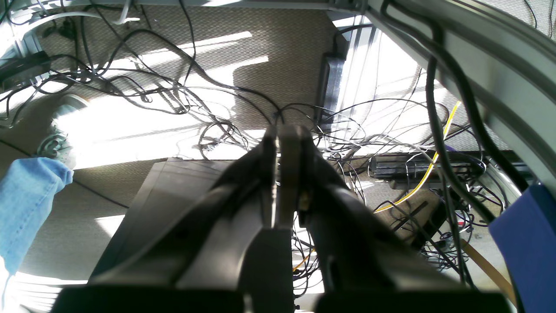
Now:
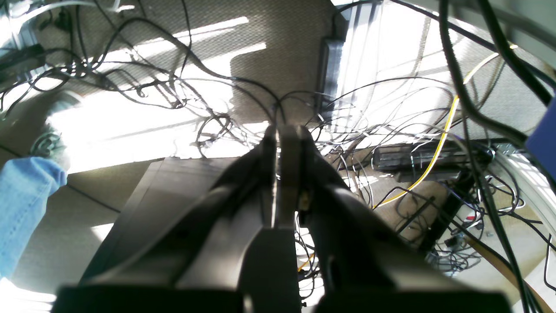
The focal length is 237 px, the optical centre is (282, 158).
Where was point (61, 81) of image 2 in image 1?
[66, 85]
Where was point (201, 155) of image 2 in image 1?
[203, 157]
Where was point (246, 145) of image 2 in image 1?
[246, 149]
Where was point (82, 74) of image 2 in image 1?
[87, 79]
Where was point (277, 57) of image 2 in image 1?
[279, 69]
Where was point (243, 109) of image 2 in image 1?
[245, 117]
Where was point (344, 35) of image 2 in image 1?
[345, 54]
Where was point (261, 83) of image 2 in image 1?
[263, 94]
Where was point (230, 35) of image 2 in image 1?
[234, 48]
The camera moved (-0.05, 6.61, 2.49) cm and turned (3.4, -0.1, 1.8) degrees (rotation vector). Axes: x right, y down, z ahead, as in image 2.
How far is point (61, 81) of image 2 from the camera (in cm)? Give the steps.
Same point in image 1: (66, 85)
Lens distortion: small
Without the rotation = (66, 85) rotated by (-3.4, 0.1, -1.8) degrees = (68, 107)
Parallax in y = 107 - 81 = 26 px
Pixels from centre = 107 - 158 = -51 px
Depth = (focal length * move down - pixels from centre * move ahead) / parallax = (237 * 6.61 - (-51) * 2.49) / 26 = (1566.57 - (-126.99)) / 26 = 1693.56 / 26 = 65.1 cm
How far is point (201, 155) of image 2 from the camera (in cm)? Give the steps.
Same point in image 1: (203, 157)
Lens distortion: small
Without the rotation = (203, 157) rotated by (-3.4, 0.1, -1.8) degrees = (204, 174)
Parallax in y = 174 - 155 = 19 px
Pixels from centre = 174 - 158 = 16 px
Depth = (focal length * move down - pixels from centre * move ahead) / parallax = (237 * 6.61 - 16 * 2.49) / 19 = (1566.57 - 39.84) / 19 = 1526.73 / 19 = 80.4 cm
